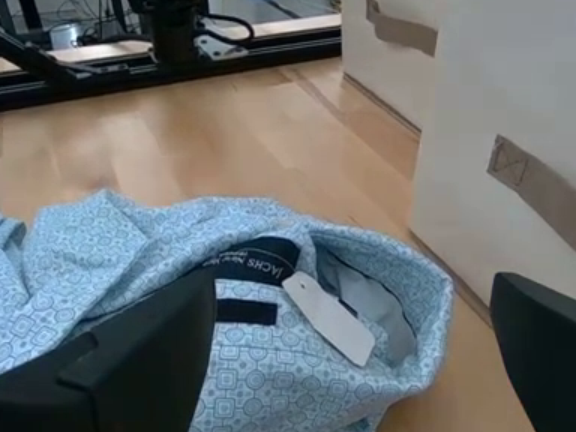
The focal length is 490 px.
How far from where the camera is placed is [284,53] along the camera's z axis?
652mm

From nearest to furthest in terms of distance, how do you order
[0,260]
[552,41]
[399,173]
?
1. [552,41]
2. [0,260]
3. [399,173]

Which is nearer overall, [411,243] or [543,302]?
[543,302]

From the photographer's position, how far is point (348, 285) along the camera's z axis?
0.262 meters

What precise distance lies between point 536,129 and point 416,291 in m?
0.102

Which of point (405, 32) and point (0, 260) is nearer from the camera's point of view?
point (0, 260)

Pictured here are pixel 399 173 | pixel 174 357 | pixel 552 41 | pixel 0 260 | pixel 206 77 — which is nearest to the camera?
pixel 174 357

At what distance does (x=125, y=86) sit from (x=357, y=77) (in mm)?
281

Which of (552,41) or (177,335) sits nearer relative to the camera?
(177,335)

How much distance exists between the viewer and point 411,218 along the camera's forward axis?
0.371 metres

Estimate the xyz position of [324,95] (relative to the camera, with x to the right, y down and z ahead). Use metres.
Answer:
(0.045, -0.145, 0.587)

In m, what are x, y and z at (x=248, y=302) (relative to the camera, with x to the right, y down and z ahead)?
(-0.017, 0.037, 0.213)

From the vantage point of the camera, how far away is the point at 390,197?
1.385 feet

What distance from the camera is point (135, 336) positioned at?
0.074m

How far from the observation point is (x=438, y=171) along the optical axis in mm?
326

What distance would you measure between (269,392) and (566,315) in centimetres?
13.5

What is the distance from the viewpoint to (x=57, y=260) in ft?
0.937

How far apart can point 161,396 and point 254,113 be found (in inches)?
19.51

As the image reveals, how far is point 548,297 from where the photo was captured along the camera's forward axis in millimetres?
89

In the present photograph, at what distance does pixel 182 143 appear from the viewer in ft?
1.645

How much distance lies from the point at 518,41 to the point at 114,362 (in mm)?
244

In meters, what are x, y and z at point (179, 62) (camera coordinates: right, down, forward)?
(-0.133, -0.189, 0.610)

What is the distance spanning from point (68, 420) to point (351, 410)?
17.1cm
